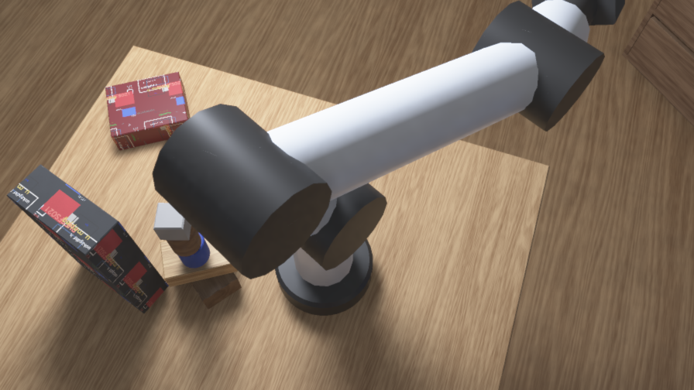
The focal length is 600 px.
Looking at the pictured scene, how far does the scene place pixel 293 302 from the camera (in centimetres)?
63.0

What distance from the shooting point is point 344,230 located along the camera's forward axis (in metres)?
0.47

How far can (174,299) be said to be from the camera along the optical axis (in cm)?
64.7

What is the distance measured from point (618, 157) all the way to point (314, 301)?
118.8cm

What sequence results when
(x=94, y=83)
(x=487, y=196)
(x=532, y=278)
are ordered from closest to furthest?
1. (x=487, y=196)
2. (x=532, y=278)
3. (x=94, y=83)

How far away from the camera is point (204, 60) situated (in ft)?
5.49

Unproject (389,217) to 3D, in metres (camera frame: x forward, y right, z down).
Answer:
(0.694, 0.049, 0.026)

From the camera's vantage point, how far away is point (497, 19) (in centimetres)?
50.5

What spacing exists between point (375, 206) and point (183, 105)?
342mm

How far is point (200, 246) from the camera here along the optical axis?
58.1cm

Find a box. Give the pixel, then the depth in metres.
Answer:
(90, 237), 0.501 metres

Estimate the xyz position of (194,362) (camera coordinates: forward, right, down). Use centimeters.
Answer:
(61.6, -15.6, 17.2)

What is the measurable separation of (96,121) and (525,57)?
0.53 m

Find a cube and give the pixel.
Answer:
(170,224)

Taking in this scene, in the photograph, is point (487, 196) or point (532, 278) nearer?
point (487, 196)

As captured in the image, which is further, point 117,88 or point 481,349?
point 117,88

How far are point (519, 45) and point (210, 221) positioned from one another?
0.967ft

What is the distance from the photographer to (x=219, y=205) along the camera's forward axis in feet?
1.17

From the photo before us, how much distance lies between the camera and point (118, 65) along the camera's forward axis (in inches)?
65.47
